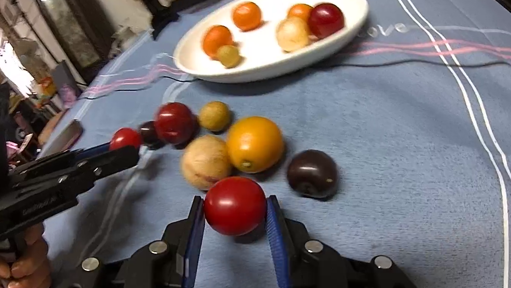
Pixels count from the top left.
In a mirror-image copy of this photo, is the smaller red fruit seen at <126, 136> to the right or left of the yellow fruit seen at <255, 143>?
right

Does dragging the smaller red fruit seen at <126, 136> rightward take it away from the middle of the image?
no

